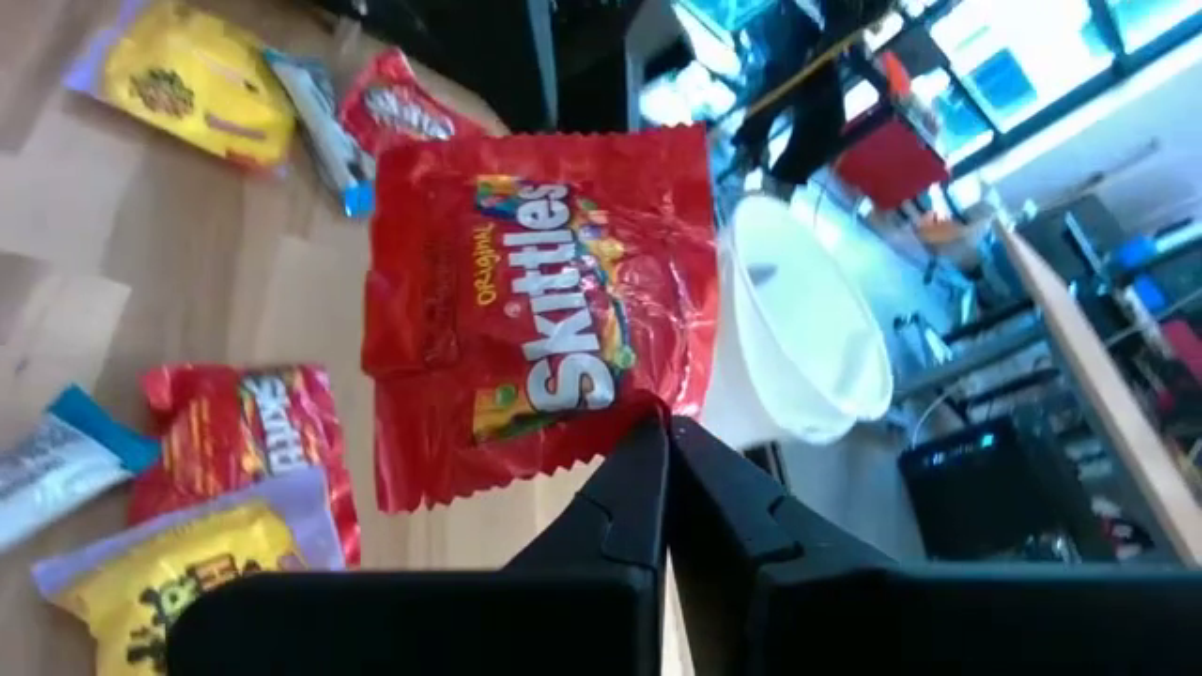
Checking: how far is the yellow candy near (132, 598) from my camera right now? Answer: Approx. 16.4 centimeters.
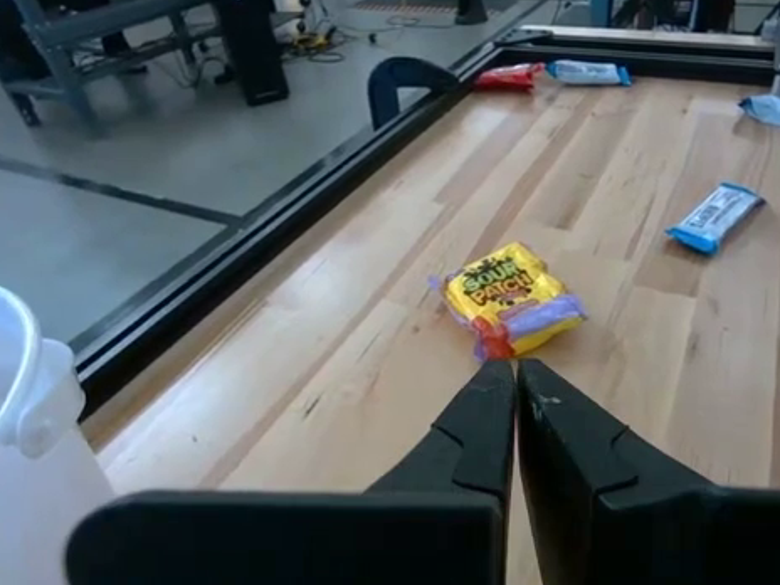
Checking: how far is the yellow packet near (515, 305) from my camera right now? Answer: Approx. 29.9 centimeters.
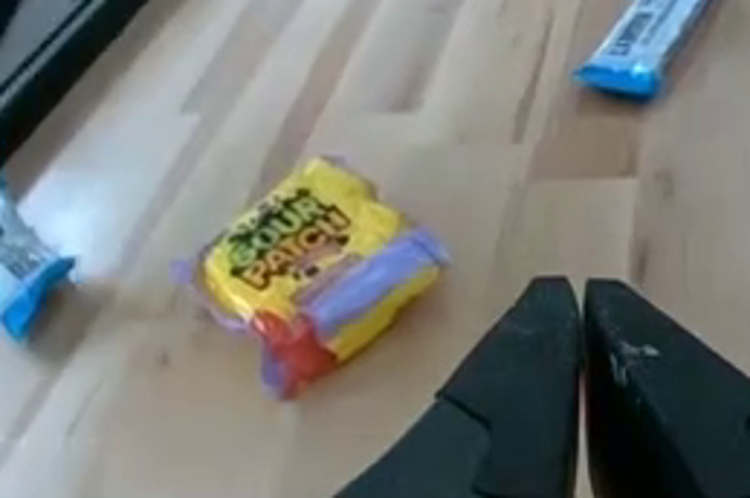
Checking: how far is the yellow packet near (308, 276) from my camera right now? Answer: Approx. 28.8 centimeters.
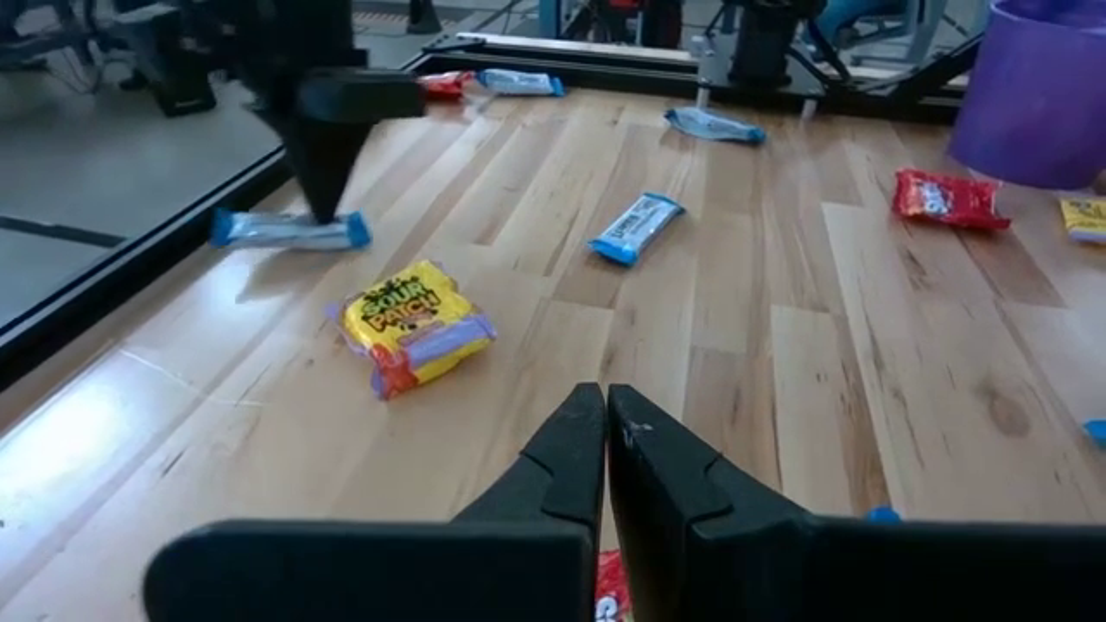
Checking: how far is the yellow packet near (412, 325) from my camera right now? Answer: Approx. 28.1 centimeters.
